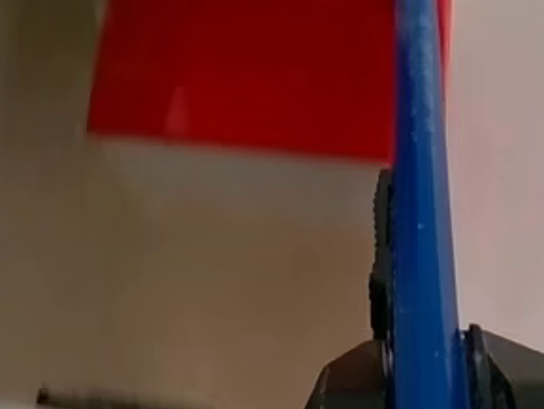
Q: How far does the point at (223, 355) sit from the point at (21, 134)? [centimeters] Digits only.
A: 5.7
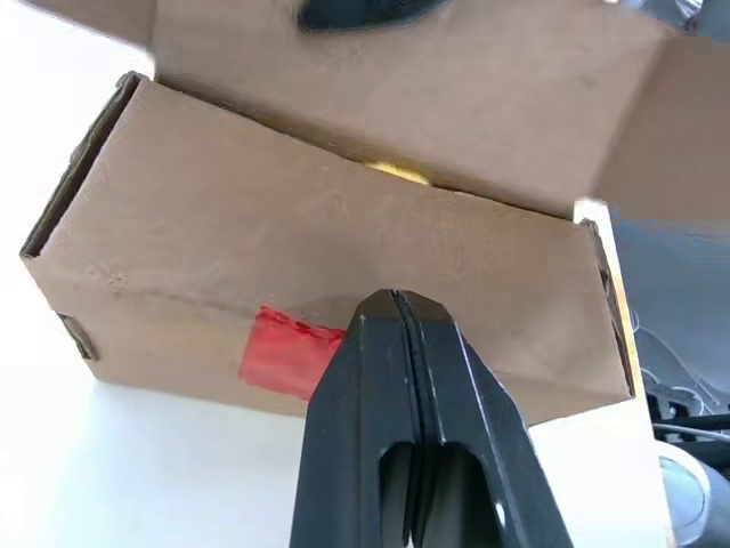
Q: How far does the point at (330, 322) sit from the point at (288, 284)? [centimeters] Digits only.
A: 1.2
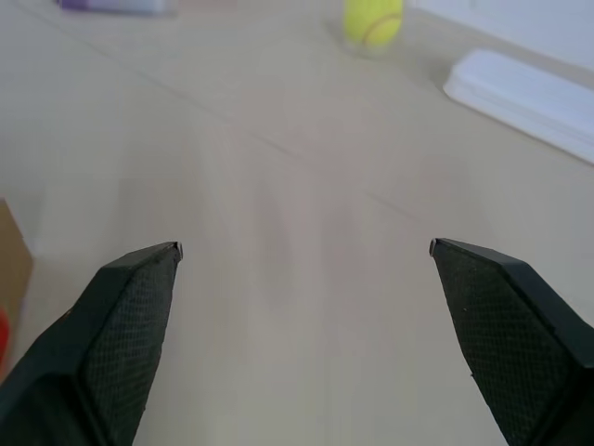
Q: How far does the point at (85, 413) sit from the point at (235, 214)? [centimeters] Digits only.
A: 18.4
